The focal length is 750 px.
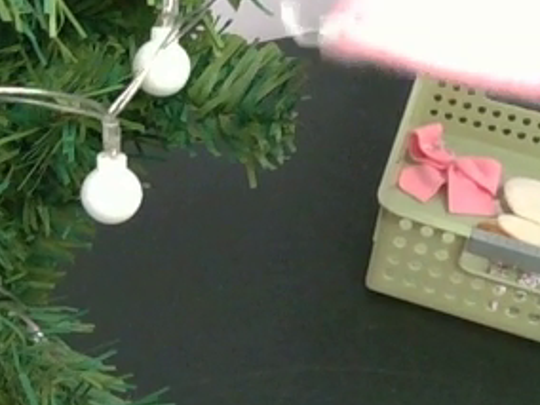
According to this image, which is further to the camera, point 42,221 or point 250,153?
point 42,221

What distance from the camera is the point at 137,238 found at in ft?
1.814

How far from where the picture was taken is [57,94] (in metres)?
0.171

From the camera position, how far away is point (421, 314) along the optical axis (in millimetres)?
533

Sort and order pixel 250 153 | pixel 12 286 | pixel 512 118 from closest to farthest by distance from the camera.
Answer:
1. pixel 250 153
2. pixel 12 286
3. pixel 512 118

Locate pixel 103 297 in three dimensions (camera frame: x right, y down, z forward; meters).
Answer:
(-0.111, 0.063, 0.500)

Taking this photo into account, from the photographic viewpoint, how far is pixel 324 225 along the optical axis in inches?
23.64

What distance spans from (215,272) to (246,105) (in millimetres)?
325

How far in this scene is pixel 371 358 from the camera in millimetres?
491

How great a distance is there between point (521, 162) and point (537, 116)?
46 mm

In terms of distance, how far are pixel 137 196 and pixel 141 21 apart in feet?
0.191

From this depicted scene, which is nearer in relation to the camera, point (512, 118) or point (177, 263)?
point (177, 263)

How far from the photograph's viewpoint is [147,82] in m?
0.199

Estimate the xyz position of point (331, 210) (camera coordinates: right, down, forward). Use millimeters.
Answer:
(51, 6, 620)

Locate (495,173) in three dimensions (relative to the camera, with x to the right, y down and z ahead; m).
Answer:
(0.205, -0.026, 0.675)

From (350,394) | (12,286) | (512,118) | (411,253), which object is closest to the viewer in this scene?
(12,286)

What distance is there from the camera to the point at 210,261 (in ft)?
1.788

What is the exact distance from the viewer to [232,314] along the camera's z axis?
19.86 inches

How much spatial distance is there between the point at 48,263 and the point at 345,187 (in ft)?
1.247

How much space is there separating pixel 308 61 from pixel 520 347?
440 mm

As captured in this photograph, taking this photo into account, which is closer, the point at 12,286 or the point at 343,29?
the point at 343,29

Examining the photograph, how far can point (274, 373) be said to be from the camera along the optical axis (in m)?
0.468

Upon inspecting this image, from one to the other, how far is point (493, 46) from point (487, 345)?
1.341ft
